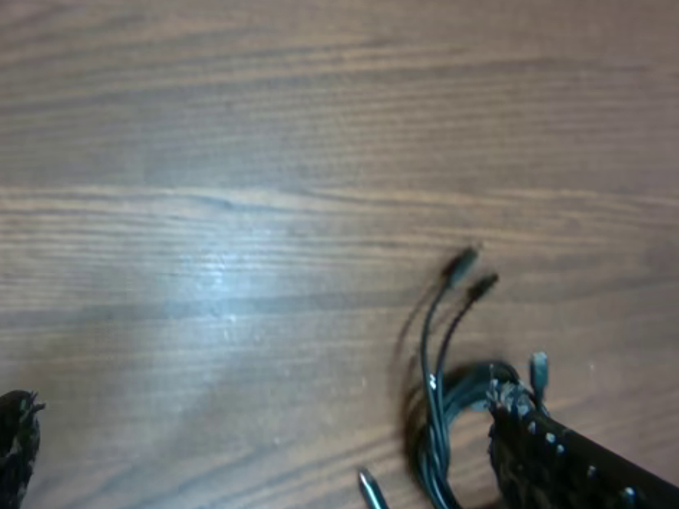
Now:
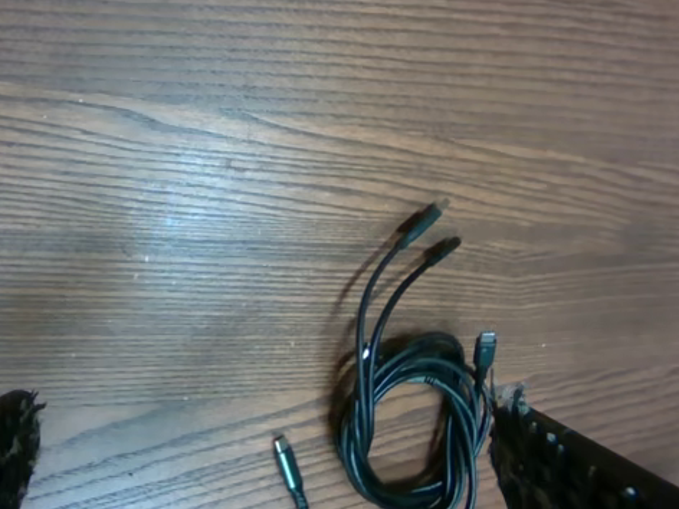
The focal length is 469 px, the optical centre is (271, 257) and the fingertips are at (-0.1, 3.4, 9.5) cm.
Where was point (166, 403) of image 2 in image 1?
[260, 446]
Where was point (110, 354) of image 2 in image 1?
[209, 406]
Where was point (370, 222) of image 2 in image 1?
[417, 268]
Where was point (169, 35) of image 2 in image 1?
[233, 134]
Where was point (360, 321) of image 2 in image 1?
[423, 357]
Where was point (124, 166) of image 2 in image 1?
[208, 242]
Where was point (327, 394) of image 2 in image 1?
[401, 428]
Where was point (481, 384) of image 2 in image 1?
[540, 406]
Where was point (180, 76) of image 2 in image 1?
[246, 165]
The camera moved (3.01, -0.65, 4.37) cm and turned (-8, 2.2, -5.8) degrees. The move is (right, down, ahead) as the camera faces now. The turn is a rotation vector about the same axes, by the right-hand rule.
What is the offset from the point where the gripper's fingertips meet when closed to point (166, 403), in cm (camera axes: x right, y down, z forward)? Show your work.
Match in image 1: (260, 446)
Lens distortion: small
Without the rotation = (260, 446) rotated by (8, -2.2, 5.8) degrees = (228, 371)
Parallax in x = 228 − 166 = 62 px
Pixels from centre = 228 − 271 = -43 px
Depth = (focal length × move right − pixels from centre × move ahead) / parallax = (469 × 3.01 − (-43) × 4.37) / 62 = (1411.69 − (-187.91)) / 62 = 1599.6 / 62 = 25.8 cm
Right of the camera = (x − centre x) × depth / focal length = (166 − 271) × 25.8 / 469 = -5.8 cm
Down from the camera = (y − centre y) × depth / focal length = (403 − 257) × 25.8 / 469 = 8.0 cm
From the fingertips = (right, down, depth) − fingertips = (-5.8, 8.0, 25.8) − (-0.1, 3.4, 9.5) = (-5.7, 4.6, 16.3) cm
Between the fingers? no
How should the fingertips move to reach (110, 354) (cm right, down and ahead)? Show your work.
Match in image 1: (209, 406)
Lens distortion: small
Without the rotation = (209, 406) rotated by (8, -2.2, 5.8) degrees = (182, 330)
Parallax in x = 182 − 110 = 72 px
Pixels from centre = 182 − 271 = -89 px
Depth = (focal length × move right − pixels from centre × move ahead) / parallax = (469 × 3.01 − (-89) × 4.37) / 72 = (1411.69 − (-388.93)) / 72 = 1800.62 / 72 = 25.0 cm
Right of the camera = (x − centre x) × depth / focal length = (110 − 271) × 25.0 / 469 = -8.6 cm
Down from the camera = (y − centre y) × depth / focal length = (354 − 257) × 25.0 / 469 = 5.2 cm
From the fingertips = (right, down, depth) − fingertips = (-8.6, 5.2, 25.0) − (-0.1, 3.4, 9.5) = (-8.5, 1.8, 15.5) cm
Between the fingers? no
